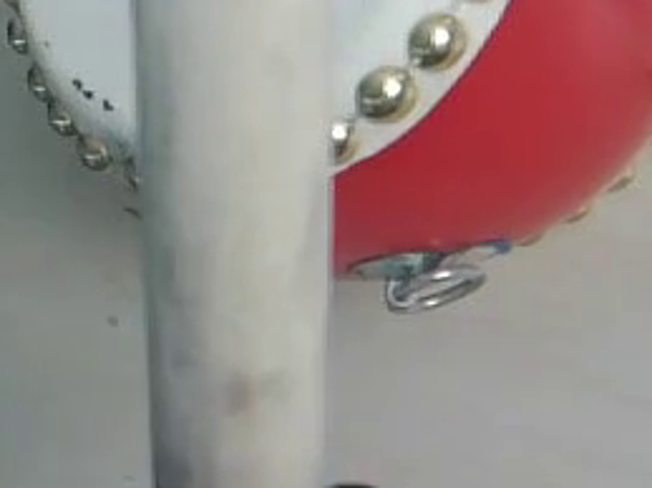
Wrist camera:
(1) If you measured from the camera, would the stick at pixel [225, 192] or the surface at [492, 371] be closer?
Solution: The stick at pixel [225, 192].
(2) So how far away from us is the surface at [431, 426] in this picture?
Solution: 305 millimetres.
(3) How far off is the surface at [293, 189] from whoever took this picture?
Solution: 84 millimetres.
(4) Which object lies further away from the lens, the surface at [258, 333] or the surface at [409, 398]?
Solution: The surface at [409, 398].
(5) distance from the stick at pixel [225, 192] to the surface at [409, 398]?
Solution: 232 millimetres.
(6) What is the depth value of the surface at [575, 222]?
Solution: 293 millimetres.
